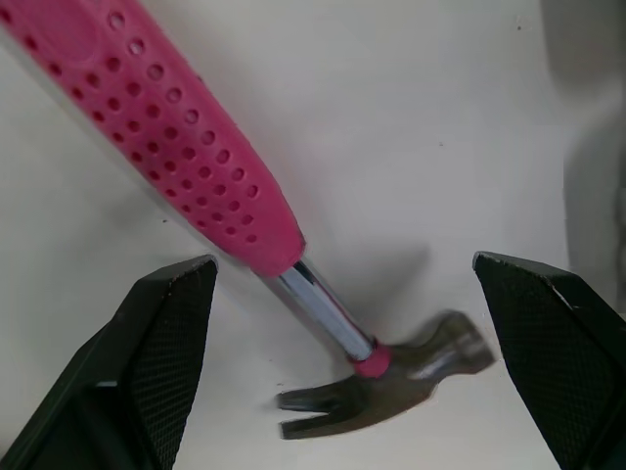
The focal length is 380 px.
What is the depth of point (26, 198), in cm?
8.5
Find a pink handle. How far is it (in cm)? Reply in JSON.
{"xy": [103, 49], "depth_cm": 6.5}
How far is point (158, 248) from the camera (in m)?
0.10
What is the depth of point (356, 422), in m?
0.13
